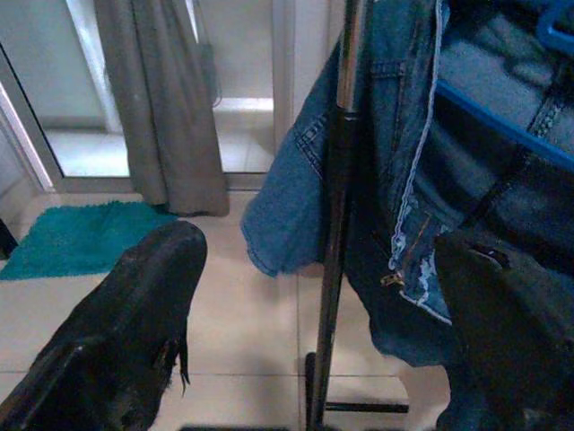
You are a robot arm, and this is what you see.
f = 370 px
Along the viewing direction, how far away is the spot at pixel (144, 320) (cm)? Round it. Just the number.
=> 7
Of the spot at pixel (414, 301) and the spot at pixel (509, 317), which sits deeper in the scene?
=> spot at pixel (414, 301)
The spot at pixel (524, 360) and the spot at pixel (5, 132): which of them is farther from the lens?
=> spot at pixel (5, 132)
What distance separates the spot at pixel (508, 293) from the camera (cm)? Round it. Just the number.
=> 7
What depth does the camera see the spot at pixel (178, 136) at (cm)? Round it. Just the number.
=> 106
